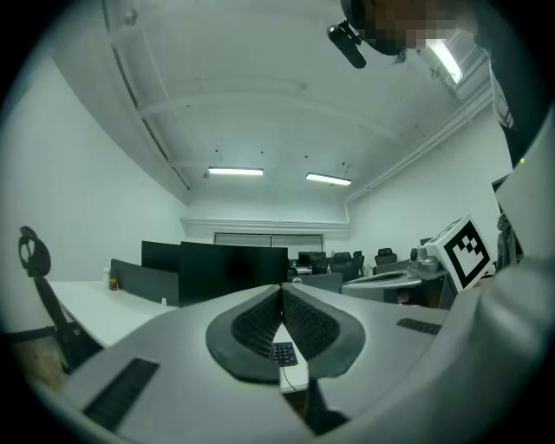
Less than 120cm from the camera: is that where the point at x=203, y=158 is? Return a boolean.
False
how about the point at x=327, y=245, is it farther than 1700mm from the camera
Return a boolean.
True
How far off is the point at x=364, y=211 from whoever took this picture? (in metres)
3.494m
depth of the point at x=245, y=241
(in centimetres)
388.7cm
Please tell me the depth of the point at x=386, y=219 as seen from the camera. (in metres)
2.801m
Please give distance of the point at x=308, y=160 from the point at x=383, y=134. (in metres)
1.880m
